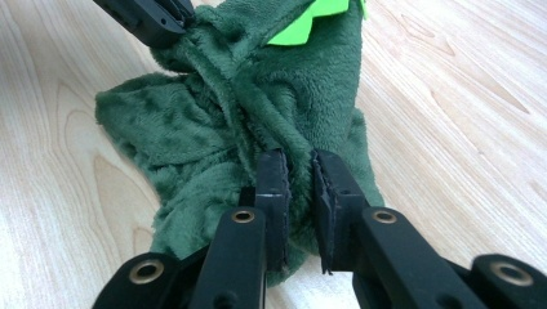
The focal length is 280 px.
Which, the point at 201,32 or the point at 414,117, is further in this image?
the point at 414,117

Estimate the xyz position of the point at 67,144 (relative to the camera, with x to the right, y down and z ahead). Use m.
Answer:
(-0.131, -0.006, 0.178)

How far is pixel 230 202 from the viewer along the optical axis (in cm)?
12.9

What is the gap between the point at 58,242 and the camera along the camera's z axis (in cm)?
15.1

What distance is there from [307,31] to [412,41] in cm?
16.7

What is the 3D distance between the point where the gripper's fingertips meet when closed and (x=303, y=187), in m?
0.019

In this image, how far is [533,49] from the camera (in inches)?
9.85

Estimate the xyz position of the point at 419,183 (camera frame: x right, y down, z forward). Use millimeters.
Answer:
(95, 19, 181)

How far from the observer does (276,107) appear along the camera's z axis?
0.111 meters

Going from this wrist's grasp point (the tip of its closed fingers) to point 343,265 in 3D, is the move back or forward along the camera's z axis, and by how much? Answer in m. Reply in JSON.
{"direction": "back", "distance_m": 0.035}

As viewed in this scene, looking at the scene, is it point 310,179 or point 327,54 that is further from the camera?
point 327,54

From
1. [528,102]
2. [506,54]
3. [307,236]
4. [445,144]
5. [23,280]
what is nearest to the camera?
[307,236]

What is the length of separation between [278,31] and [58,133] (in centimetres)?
15.9

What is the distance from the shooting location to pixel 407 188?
0.587 ft

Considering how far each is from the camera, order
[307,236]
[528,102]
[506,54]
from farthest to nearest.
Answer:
[506,54]
[528,102]
[307,236]

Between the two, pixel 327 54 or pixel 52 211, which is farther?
pixel 52 211

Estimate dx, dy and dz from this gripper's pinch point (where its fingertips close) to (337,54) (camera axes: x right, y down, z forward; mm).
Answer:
(18, -48, 5)

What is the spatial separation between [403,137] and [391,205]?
0.175 ft

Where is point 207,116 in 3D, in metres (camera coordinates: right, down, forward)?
(-0.038, -0.022, 0.163)

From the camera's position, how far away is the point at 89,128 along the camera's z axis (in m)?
0.185

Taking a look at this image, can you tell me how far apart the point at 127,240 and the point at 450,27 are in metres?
0.312

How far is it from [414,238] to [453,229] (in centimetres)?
13.6

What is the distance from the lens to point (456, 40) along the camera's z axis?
0.817ft

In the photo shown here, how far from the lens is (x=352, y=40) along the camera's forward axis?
124 mm

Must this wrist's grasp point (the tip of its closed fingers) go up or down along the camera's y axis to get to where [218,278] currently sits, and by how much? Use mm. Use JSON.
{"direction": "down", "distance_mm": 17}

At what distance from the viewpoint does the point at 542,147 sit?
0.660 feet

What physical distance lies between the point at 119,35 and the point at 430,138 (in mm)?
253
